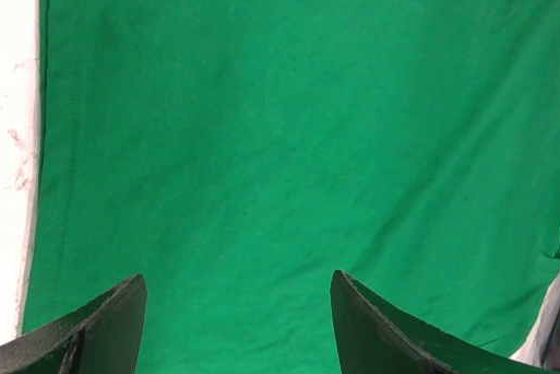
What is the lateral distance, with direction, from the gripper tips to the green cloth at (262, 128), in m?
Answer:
0.016 metres to the right
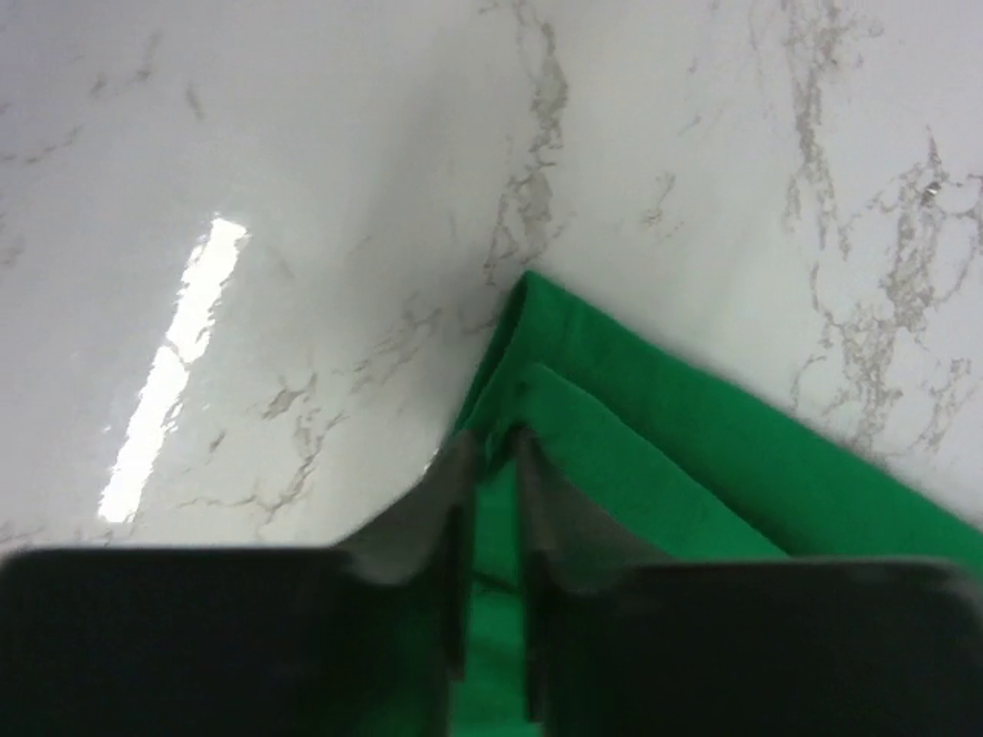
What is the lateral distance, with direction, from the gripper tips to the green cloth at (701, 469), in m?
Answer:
0.076 metres to the right
